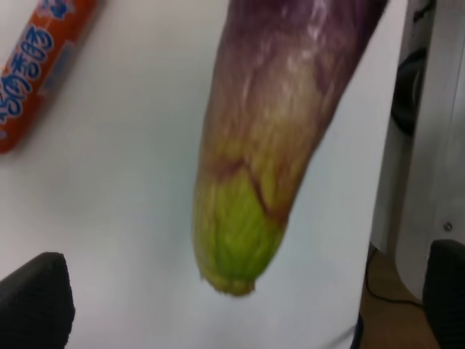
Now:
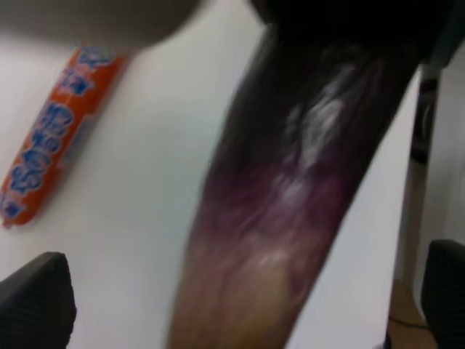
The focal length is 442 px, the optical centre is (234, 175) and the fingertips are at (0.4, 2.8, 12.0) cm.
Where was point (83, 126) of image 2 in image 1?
[65, 54]
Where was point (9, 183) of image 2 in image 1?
out of view
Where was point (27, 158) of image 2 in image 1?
[6, 84]
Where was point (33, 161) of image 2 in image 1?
[12, 87]
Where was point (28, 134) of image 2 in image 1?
[8, 59]
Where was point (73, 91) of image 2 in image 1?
[52, 15]
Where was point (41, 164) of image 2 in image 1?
[21, 90]
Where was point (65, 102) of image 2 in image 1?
[44, 26]
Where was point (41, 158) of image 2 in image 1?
[21, 84]
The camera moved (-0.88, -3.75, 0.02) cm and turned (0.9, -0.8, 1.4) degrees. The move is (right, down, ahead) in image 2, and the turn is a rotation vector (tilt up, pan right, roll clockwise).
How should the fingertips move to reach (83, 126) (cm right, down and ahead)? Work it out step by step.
In image 1: (65, 54)
Lens distortion: small
With the camera's turn undone = (65, 54) rotated by (-0.9, 0.8, -1.4) degrees = (70, 66)
Disparity in y = 66 − 126 = -60 px
Pixels from centre = 66 − 175 = -109 px
Depth = (focal length × move down − pixels from centre × move ahead) / disparity = (442 × (-3.75) − (-109) × 0.02) / (-60) = (-1657.5 − (-2.18)) / (-60) = -1655.32 / (-60) = 27.6 cm
Right of the camera = (x − centre x) × depth / focal length = (83 − 234) × 27.6 / 442 = -9.4 cm
Down from the camera = (y − centre y) × depth / focal length = (126 − 175) × 27.6 / 442 = -3.1 cm
Offset = (right, down, depth) − fingertips = (-9.4, -3.1, 27.6) − (0.4, 2.8, 12.0) = (-9.8, -5.9, 15.6) cm
Between the fingers? no
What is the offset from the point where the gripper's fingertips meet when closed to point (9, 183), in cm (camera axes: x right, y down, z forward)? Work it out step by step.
In image 1: out of view, so can't triangulate
Depth by eye ≈ 27.6 cm
Right of the camera = (x − centre x) × depth / focal length = (9 − 234) × 27.6 / 442 = -14.0 cm
Down from the camera = (y − centre y) × depth / focal length = (183 − 175) × 27.6 / 442 = 0.5 cm
Offset = (right, down, depth) − fingertips = (-14.0, 0.5, 27.6) − (0.4, 2.8, 12.0) = (-14.4, -2.3, 15.6) cm
Between the fingers? no
